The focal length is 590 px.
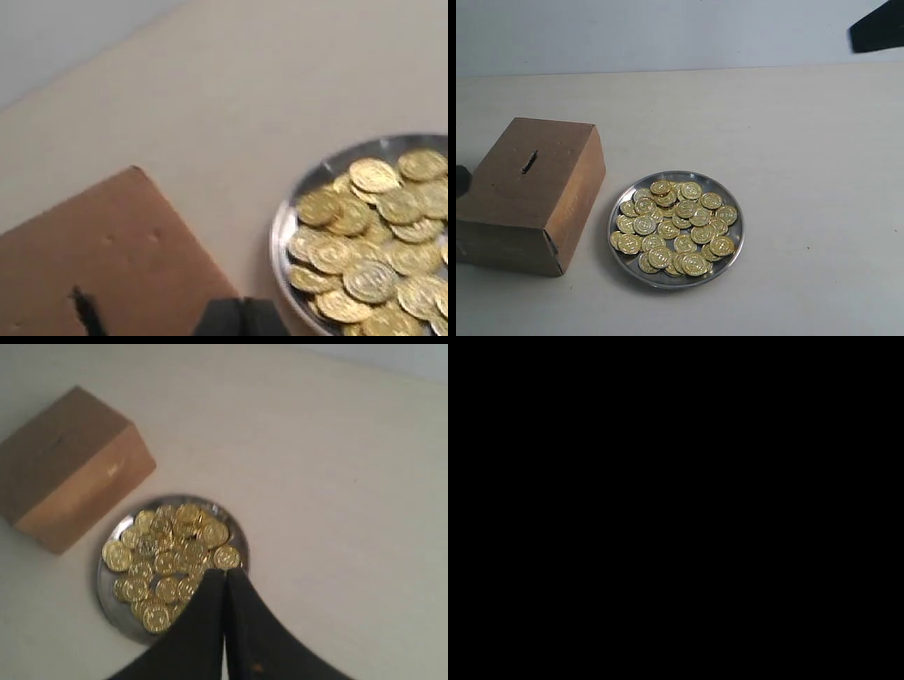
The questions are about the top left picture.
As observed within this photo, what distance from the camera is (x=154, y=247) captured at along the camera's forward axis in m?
0.310

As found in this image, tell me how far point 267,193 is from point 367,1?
0.291 m

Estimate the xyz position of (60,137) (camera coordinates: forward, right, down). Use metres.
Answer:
(0.591, -0.162, -0.031)

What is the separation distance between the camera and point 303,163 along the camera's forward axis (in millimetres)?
485

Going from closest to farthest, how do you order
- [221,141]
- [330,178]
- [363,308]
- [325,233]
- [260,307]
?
[260,307], [363,308], [325,233], [330,178], [221,141]

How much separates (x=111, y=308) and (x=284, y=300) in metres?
0.142

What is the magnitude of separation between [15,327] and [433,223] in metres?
0.275

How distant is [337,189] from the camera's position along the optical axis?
1.458 ft

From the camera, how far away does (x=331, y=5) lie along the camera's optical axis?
65.5cm

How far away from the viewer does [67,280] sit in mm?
308

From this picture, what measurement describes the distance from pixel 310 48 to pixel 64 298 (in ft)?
1.296

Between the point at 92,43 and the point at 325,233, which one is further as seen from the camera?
the point at 92,43

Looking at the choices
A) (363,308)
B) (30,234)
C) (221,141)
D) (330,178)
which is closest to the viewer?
(30,234)

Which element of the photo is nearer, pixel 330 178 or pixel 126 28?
pixel 330 178

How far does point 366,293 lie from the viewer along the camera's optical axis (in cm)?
37.3

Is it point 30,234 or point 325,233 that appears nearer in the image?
point 30,234

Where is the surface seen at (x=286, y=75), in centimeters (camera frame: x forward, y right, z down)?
(57.8, 6.1, -9.0)

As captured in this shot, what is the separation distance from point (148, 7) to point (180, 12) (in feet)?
0.127

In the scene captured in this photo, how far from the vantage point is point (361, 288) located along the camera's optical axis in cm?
37.6

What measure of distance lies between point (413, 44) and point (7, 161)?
0.409m

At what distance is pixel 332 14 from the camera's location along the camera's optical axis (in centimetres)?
64.2

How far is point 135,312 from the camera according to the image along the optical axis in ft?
0.927

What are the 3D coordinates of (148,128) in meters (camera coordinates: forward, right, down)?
(0.567, -0.072, -0.038)
